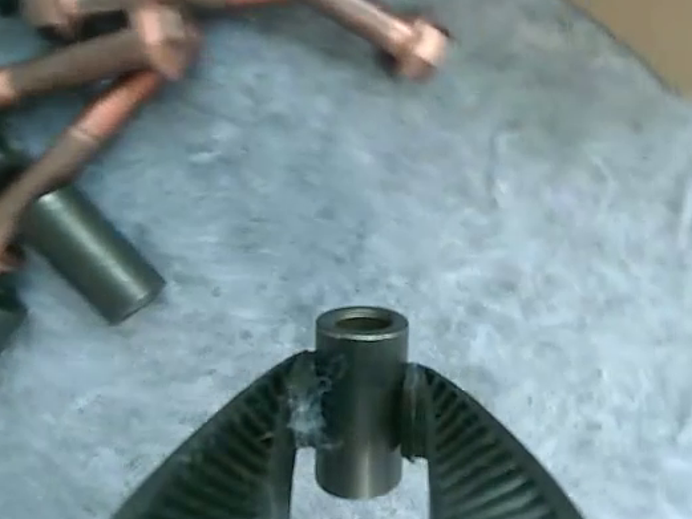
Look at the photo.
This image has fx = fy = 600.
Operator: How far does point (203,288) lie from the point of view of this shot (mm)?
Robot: around 166 millimeters
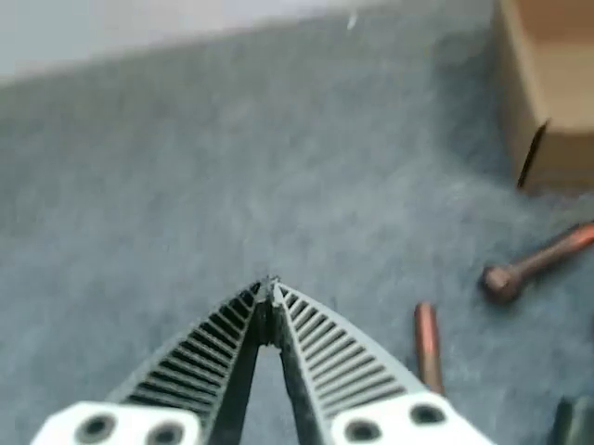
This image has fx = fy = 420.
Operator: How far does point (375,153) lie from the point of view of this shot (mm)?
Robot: around 283 millimeters
